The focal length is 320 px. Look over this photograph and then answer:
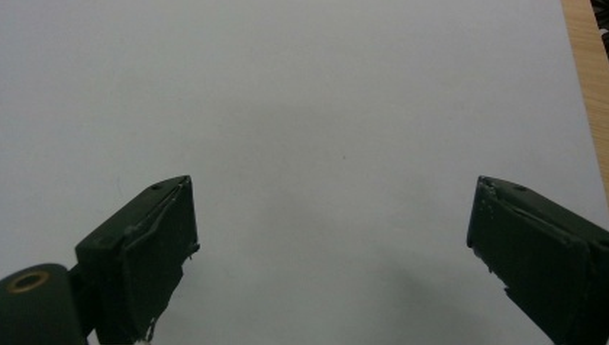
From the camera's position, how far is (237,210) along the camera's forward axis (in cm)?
13.7

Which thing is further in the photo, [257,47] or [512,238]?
[257,47]

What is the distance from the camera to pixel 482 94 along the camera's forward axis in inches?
6.83

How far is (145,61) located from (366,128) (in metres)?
0.131

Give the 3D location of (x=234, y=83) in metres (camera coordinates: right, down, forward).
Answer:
(-0.039, -0.049, 0.173)

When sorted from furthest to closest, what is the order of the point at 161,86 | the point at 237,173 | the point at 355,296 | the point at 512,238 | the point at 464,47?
the point at 464,47, the point at 161,86, the point at 237,173, the point at 355,296, the point at 512,238

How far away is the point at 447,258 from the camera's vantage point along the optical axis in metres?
0.129

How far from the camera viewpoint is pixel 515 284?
73 millimetres

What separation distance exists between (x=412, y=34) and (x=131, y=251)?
0.649ft

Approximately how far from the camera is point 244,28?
0.196 meters

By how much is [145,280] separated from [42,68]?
0.179m

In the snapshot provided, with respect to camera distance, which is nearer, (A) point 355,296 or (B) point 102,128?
(A) point 355,296

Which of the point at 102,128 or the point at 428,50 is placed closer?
the point at 102,128

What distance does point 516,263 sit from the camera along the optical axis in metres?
0.072

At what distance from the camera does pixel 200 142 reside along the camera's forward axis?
0.504ft

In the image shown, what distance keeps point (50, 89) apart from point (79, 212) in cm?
8.2

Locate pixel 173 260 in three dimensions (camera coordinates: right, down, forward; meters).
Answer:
(-0.033, 0.022, 0.080)

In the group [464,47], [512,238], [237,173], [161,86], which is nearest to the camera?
[512,238]

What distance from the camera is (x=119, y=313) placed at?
6.2cm

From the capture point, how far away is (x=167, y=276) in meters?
0.077

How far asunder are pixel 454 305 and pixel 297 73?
0.136m

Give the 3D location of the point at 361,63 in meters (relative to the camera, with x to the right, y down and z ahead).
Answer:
(0.033, -0.064, 0.183)

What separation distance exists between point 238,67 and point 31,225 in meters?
0.123
